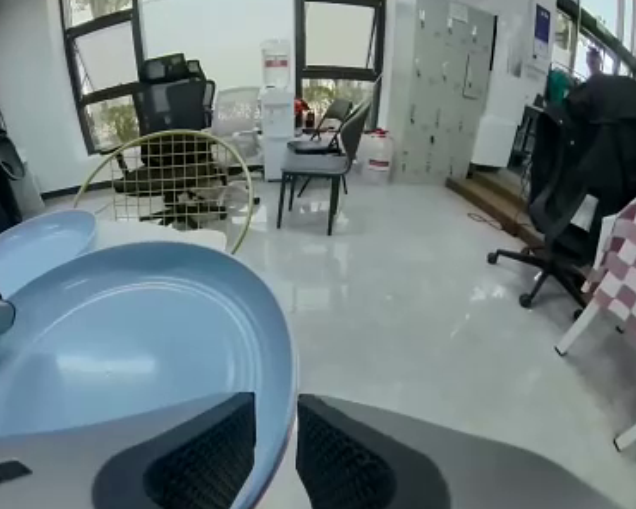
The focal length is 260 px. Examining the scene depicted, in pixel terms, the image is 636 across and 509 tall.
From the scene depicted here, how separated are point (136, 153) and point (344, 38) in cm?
261.6

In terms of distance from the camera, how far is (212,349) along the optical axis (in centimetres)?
14.0

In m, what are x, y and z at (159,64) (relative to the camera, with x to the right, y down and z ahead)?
(-0.962, -1.237, 1.265)

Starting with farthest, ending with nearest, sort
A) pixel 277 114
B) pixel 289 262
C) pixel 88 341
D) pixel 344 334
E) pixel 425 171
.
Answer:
pixel 425 171 > pixel 277 114 > pixel 289 262 > pixel 344 334 > pixel 88 341

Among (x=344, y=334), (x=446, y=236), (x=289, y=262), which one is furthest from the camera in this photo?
(x=446, y=236)

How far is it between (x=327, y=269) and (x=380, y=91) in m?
2.437

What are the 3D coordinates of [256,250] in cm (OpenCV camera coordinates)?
(-35.2, -2.7, 148.0)

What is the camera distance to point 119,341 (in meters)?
0.137

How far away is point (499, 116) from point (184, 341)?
132.27 inches

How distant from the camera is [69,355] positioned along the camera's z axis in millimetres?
122

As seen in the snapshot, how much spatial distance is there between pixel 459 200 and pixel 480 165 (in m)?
0.732

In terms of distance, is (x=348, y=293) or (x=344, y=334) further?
(x=348, y=293)

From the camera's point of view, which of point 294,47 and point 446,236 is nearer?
point 446,236

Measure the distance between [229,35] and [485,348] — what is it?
3.279 metres

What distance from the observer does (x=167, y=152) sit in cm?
143.8

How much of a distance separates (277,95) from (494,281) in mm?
2140

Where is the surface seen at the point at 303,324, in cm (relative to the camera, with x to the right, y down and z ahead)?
(-5.7, 28.9, 105.8)

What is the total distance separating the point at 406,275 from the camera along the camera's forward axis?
1379 mm

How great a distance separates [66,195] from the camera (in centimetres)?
228.5

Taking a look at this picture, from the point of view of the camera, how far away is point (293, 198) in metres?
2.112

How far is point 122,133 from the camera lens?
94.33 inches

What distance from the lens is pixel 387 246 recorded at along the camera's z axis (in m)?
1.607

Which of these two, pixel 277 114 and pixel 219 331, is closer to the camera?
pixel 219 331
